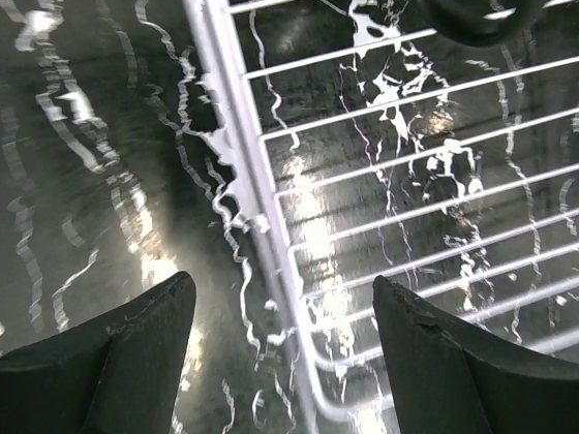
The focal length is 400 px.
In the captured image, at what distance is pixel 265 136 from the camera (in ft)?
0.731

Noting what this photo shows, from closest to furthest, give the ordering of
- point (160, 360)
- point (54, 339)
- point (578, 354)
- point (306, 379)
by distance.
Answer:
point (54, 339) → point (160, 360) → point (306, 379) → point (578, 354)

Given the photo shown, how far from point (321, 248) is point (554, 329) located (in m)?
0.194

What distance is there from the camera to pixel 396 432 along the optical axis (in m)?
0.284

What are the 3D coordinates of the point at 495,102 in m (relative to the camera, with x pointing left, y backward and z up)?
(-0.125, -0.244, 0.069)

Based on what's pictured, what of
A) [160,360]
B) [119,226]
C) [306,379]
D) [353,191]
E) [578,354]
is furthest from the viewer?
[578,354]

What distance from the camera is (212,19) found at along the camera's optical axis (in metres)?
0.205

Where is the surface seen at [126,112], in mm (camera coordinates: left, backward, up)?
(83, -207, 53)

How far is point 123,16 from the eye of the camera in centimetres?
19.8

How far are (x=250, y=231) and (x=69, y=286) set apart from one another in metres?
0.104

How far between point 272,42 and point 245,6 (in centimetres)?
2.2

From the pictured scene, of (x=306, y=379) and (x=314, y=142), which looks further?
(x=306, y=379)

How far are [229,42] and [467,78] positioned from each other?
0.139 m

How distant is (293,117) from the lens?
0.223 metres

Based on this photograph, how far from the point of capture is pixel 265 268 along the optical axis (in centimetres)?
23.8

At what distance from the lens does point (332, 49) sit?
0.220m

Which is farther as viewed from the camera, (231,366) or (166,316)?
(231,366)

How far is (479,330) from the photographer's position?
93 mm

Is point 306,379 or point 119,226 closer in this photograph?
point 119,226

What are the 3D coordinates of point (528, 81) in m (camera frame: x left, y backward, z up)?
(-0.146, -0.245, 0.083)

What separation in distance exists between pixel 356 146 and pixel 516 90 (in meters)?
0.107

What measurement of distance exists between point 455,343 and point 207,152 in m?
0.169

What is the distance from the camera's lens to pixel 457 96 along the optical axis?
0.239 m
